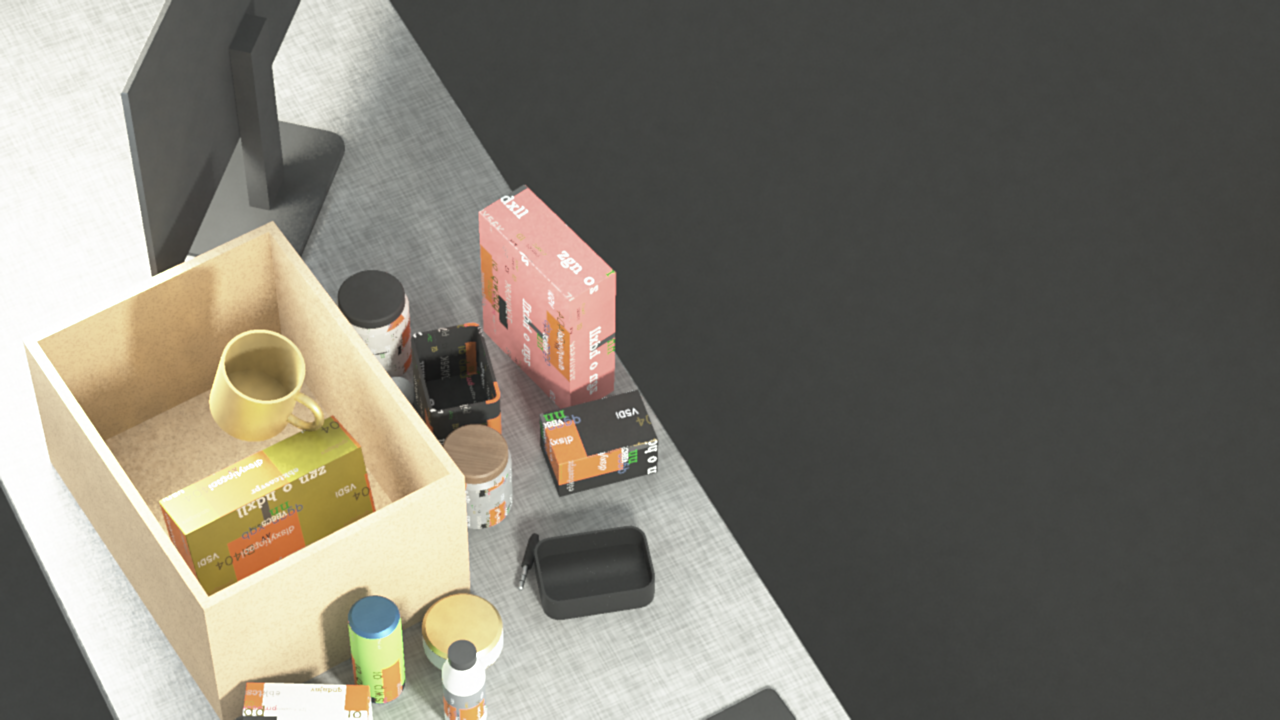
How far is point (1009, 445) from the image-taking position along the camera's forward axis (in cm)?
475.5

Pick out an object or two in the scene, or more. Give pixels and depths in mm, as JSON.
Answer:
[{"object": "jar", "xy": [482, 473], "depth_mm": 3475}, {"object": "box", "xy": [598, 443], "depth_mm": 3546}]

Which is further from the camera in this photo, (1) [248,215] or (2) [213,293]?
(1) [248,215]

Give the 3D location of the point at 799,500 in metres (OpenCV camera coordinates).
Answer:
(0.229, 0.202, 4.691)

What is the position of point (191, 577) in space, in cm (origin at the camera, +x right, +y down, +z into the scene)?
(-44.6, 21.6, 324.6)

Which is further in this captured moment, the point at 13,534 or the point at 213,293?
the point at 13,534

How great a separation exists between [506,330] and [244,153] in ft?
1.222

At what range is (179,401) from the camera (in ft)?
11.942

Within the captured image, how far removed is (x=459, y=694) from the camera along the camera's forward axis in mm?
3337

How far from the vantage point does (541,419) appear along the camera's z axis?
3.566 m

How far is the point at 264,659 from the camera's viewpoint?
3353 millimetres

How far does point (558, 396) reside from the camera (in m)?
3.636

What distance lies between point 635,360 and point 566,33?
0.668 m

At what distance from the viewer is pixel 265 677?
3.379 metres

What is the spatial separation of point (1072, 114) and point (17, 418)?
2095 millimetres

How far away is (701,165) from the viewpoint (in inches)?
199.72

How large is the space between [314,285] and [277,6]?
1.435 feet
